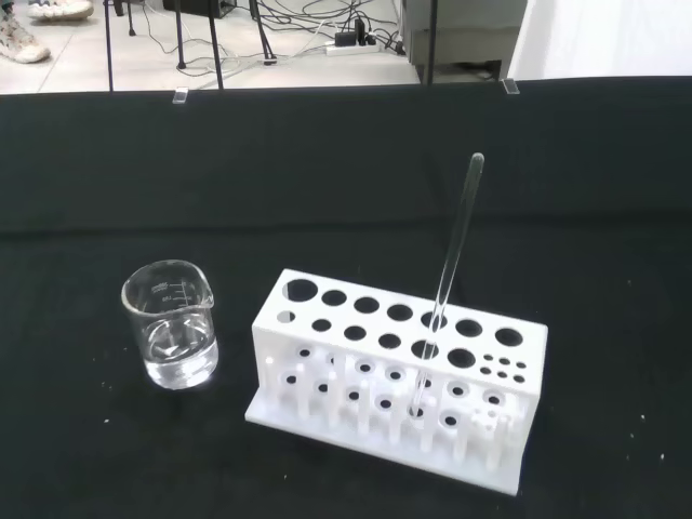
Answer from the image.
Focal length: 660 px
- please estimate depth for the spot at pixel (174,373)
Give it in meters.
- 0.573 meters
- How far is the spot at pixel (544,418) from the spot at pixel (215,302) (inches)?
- 13.1 inches
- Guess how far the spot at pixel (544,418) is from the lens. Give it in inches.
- 22.3 inches
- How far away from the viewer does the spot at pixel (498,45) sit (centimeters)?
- 231.7 centimeters
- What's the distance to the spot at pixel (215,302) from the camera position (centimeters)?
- 67.0 centimeters
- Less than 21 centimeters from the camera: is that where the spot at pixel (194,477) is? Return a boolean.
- False
